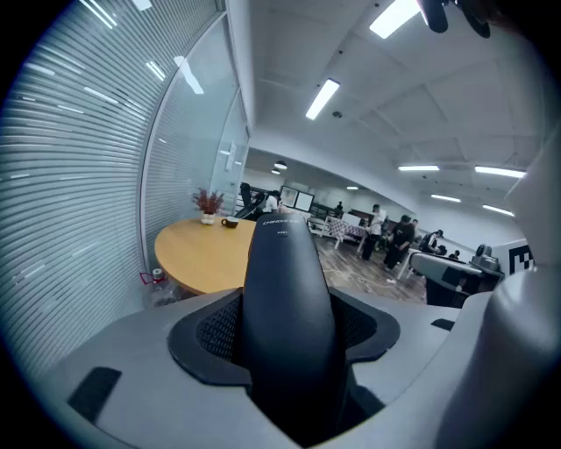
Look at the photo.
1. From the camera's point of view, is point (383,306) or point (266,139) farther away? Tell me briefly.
Point (266,139) is further.
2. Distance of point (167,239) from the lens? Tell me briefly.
That's 0.56 m.
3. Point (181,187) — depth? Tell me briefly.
It's about 0.92 m away.
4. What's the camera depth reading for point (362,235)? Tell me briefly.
Looks like 3.37 m.
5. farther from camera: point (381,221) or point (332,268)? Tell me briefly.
point (381,221)
